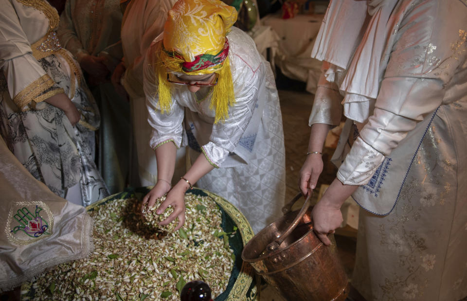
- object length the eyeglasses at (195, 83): 13.1 cm
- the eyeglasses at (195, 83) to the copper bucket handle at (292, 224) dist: 43.8 cm
